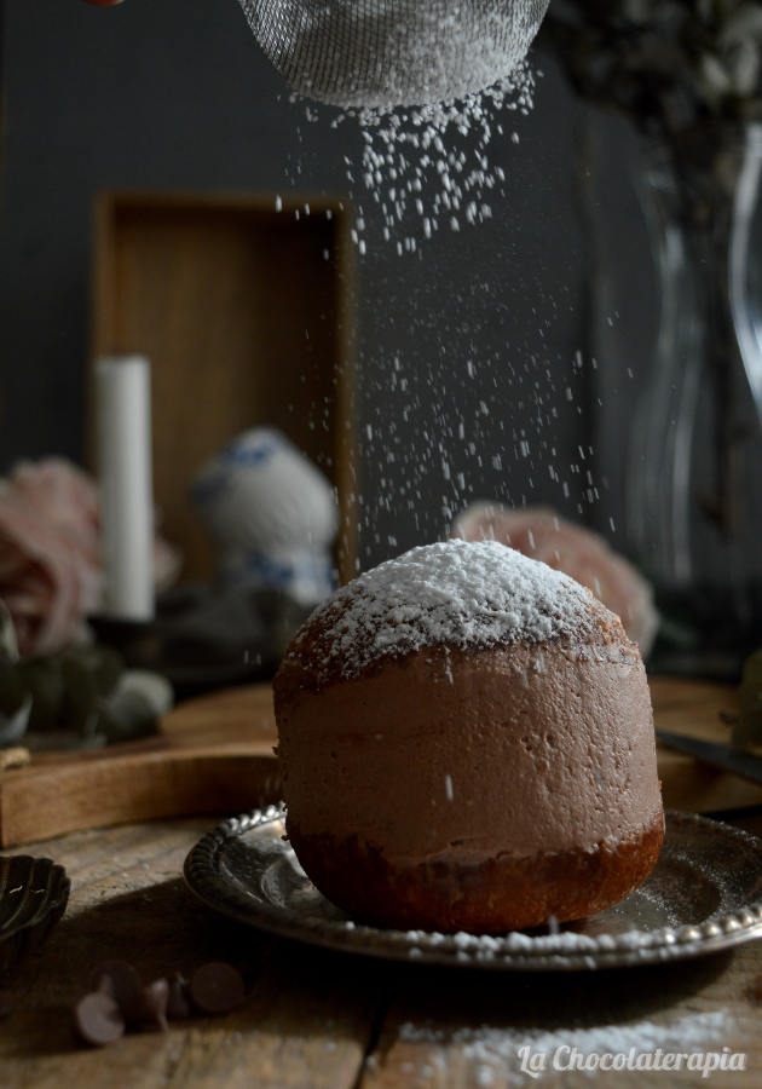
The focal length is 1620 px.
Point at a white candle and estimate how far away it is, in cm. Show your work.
Position in the image: (125, 487)
Edges: (122, 356), (130, 620)
Apparent size = sqrt((130 - 122)^2 + (620 - 356)^2) = 264 px
Real size: about 11.6 cm
Depth = focal length * real size / apparent size = 1620 * 11.6 / 264 = 71.2 cm
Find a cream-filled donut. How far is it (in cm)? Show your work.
Position in the image: (467, 747)
Edges: (333, 598), (612, 903)
Apparent size = sqrt((612 - 333)^2 + (903 - 598)^2) = 413 px
Real size: about 8.9 cm
Depth = focal length * real size / apparent size = 1620 * 8.9 / 413 = 34.9 cm
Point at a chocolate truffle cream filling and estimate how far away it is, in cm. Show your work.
Position in the image: (475, 752)
Edges: (283, 762), (653, 744)
Apparent size = sqrt((653 - 283)^2 + (762 - 744)^2) = 370 px
Real size: about 7.9 cm
Depth = focal length * real size / apparent size = 1620 * 7.9 / 370 = 34.6 cm
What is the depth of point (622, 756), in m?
0.354
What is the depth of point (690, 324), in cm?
70.1
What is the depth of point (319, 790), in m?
0.353
